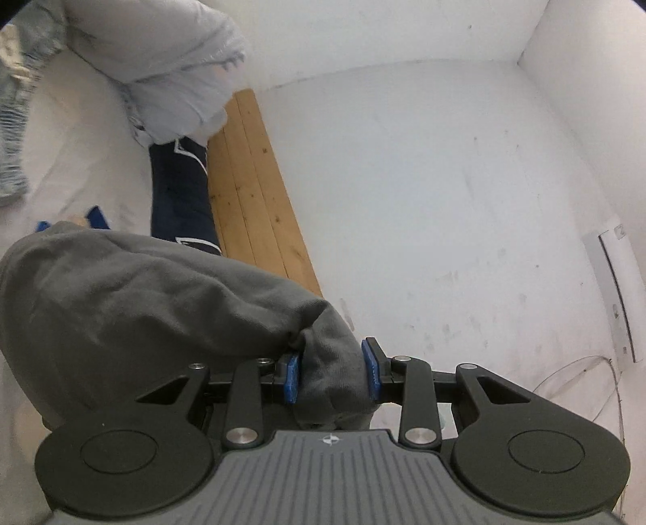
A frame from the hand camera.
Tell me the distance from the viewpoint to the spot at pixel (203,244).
Estimated at 820 mm.
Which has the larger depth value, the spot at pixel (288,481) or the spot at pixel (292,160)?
The spot at pixel (292,160) is the more distant one.
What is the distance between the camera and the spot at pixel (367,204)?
Somewhere near 1124 mm.
